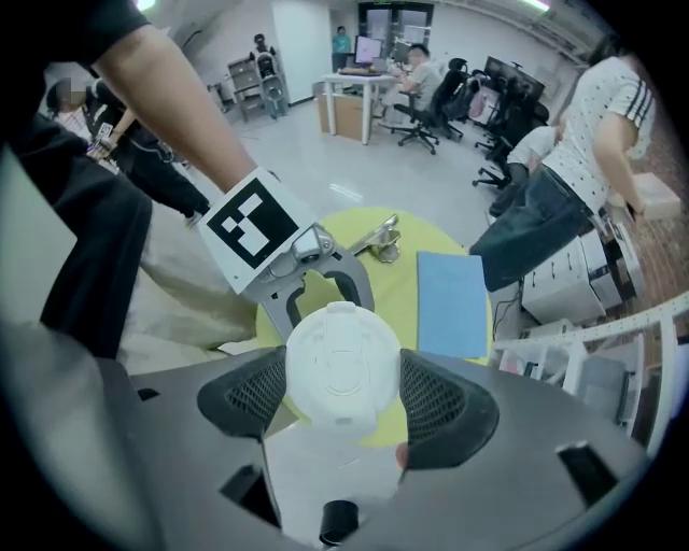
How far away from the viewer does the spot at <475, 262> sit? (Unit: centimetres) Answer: About 29.9 cm
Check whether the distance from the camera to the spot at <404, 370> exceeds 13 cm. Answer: No
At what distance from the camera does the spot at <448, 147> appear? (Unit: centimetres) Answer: About 173.2 cm
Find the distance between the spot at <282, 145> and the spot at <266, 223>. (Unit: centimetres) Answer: About 248.7 cm
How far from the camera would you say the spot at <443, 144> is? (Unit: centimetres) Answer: About 175.8 cm
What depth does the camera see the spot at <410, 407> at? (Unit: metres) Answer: About 0.071 m
